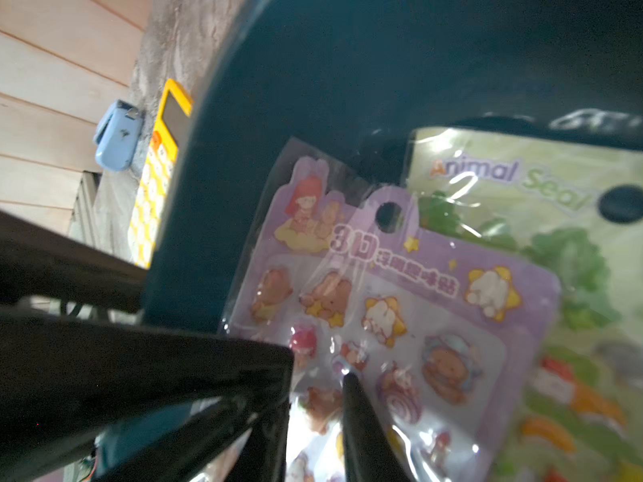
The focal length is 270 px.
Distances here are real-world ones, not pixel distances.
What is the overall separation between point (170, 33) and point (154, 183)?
12.9 cm

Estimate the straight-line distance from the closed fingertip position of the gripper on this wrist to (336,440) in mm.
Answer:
19

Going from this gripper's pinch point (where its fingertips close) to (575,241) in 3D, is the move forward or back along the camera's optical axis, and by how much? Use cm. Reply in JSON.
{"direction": "back", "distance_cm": 2.4}

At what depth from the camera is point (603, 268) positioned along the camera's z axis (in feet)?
0.23

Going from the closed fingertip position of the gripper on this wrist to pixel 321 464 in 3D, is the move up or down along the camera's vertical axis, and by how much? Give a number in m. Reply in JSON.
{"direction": "down", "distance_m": 0.027}

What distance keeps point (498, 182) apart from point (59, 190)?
1.889 feet

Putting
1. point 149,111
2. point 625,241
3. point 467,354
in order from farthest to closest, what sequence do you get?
point 149,111 > point 467,354 > point 625,241

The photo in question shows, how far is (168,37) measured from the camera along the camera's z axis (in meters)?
0.23

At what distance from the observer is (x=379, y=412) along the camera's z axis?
3.67 inches

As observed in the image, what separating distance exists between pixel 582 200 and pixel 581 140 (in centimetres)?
1.4

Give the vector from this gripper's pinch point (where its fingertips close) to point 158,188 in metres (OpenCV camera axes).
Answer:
(-0.120, -0.086, 0.101)

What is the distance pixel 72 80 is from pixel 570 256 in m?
0.52

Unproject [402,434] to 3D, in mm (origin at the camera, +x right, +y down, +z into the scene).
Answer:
(27, 60, 91)

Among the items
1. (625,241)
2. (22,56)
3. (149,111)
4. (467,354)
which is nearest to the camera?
(625,241)

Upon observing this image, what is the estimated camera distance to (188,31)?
205 millimetres

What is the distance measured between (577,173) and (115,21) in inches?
18.72

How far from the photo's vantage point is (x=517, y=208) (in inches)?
3.09

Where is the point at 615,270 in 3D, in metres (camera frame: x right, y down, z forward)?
(0.073, 0.007, 0.068)

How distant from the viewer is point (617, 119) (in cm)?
6.3

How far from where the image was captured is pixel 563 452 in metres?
0.08

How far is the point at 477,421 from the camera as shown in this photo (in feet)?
0.28

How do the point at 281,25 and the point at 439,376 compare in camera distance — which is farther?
the point at 439,376

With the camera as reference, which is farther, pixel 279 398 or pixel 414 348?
pixel 414 348

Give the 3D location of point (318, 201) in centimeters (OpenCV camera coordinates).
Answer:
(-0.1, -1.6, 11.2)

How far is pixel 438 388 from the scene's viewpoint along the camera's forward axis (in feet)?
0.30

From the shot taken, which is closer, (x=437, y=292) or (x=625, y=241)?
(x=625, y=241)
